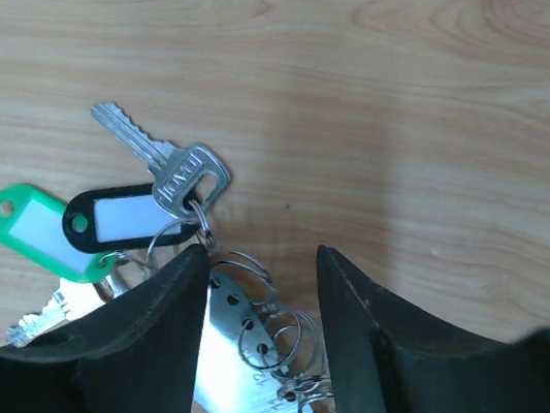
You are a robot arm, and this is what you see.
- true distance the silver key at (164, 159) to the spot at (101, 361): 10.0 cm.
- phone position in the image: Phone not found.
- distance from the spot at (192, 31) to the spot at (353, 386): 11.6 cm.
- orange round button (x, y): Not in the image.
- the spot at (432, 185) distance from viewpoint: 14.5 cm.
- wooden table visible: 1.
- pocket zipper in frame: 0.
